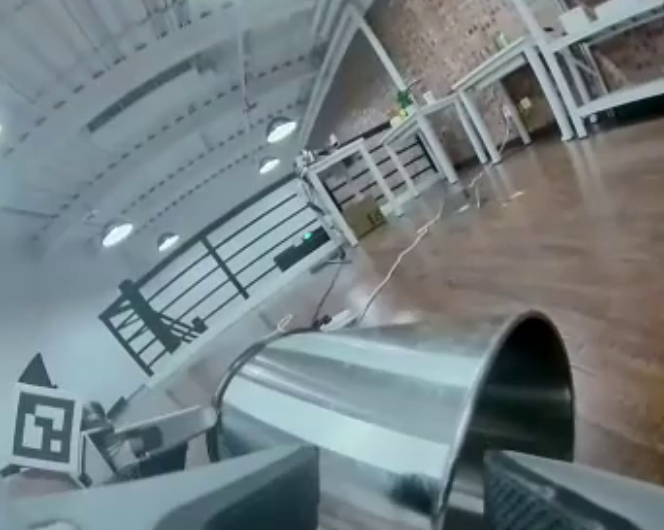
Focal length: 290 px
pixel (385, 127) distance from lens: 350.5 cm
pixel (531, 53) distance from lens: 143.7 cm
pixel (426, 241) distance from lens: 128.0 cm
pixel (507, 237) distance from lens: 79.4 cm
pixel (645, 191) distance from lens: 50.3 cm
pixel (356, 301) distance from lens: 113.3 cm
